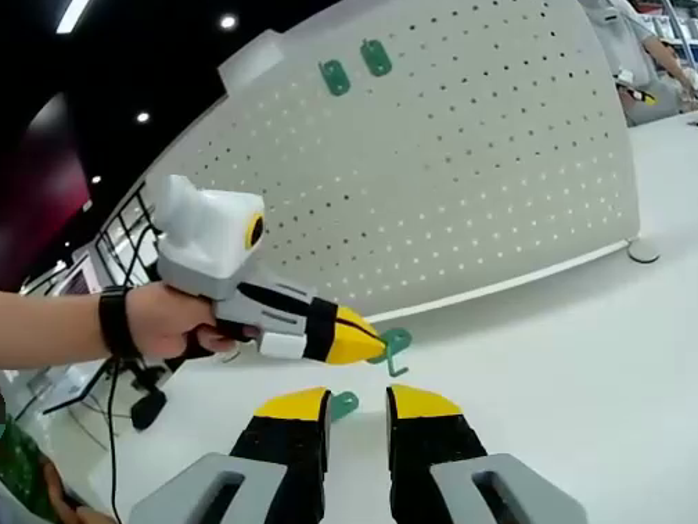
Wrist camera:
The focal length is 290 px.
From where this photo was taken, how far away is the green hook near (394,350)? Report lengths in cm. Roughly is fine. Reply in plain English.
The camera sees the green hook near (394,350) at a depth of 23 cm.
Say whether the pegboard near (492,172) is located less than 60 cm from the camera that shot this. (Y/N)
Y
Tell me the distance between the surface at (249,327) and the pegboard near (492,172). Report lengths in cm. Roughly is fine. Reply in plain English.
The surface at (249,327) and the pegboard near (492,172) sit about 29 cm from each other.
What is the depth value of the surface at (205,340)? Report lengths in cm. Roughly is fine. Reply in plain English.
The depth at the surface at (205,340) is 20 cm.
